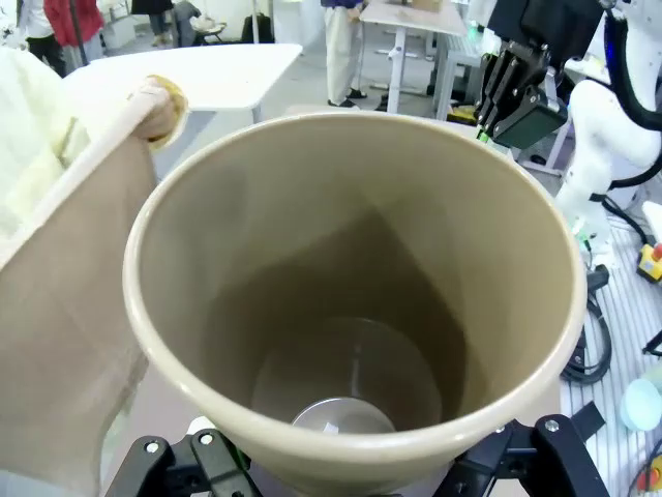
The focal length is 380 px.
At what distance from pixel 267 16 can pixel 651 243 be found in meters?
4.041

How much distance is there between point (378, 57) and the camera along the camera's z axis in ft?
11.634

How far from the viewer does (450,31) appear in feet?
5.624

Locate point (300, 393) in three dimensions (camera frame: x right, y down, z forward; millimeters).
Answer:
(-14, 64, 166)

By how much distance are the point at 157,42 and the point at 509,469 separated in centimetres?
548.3

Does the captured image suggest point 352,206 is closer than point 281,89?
Yes

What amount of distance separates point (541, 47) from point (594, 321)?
2.436 feet

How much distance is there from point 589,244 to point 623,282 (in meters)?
0.155

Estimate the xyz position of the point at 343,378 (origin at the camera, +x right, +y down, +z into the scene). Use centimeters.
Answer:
(0.6, 5.8, 17.0)

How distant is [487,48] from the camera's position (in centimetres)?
187.8

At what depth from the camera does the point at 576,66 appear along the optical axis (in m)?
1.675

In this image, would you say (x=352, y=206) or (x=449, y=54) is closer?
(x=352, y=206)

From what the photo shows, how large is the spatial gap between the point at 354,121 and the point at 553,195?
2.584 metres

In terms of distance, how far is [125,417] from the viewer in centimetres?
42.9

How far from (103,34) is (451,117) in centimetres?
524.6

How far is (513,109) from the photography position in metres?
0.236

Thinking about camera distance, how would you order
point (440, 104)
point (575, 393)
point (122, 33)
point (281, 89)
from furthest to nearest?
point (122, 33) > point (281, 89) > point (440, 104) > point (575, 393)

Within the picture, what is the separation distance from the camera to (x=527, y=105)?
21.3 cm

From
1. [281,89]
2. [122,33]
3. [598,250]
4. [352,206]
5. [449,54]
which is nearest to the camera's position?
[352,206]

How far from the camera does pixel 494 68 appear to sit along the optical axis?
256 mm

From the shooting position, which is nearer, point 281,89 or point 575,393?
point 575,393

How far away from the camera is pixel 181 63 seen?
1289 millimetres

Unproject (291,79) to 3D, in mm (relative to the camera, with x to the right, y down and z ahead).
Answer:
(-355, -1586, 3131)
